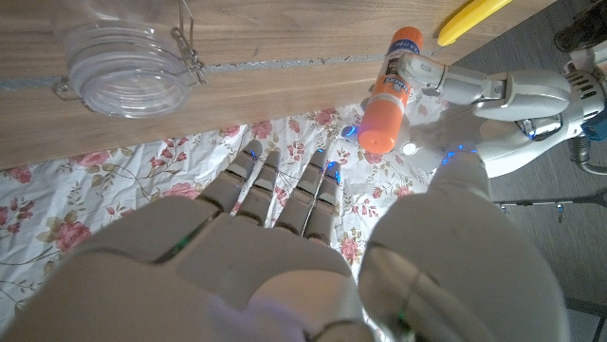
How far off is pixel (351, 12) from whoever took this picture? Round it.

30 cm

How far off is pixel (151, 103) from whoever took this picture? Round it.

18 cm

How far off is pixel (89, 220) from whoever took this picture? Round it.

43 cm

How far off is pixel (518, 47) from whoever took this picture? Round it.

130 cm

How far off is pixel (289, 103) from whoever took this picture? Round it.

55 cm

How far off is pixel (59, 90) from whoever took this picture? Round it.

15 cm

